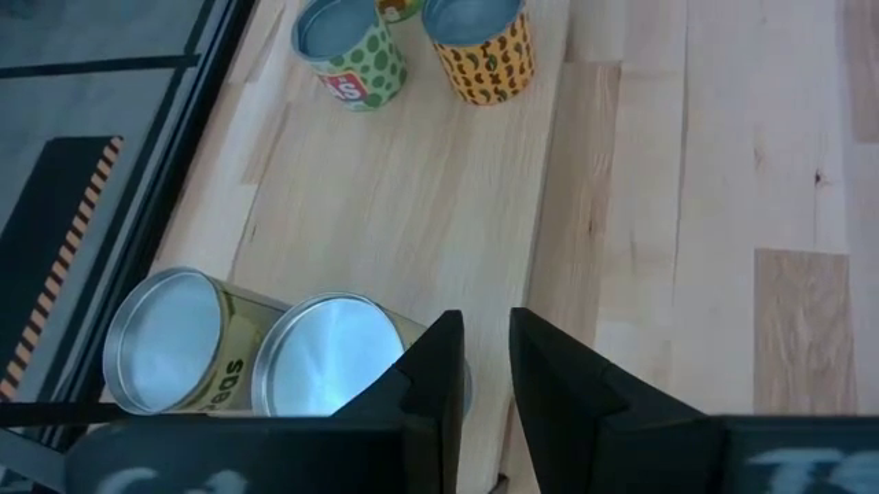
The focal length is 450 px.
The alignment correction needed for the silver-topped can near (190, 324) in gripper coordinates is 5.0 inches left and 1.8 inches down.
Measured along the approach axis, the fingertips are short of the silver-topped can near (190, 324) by 3.3 inches.
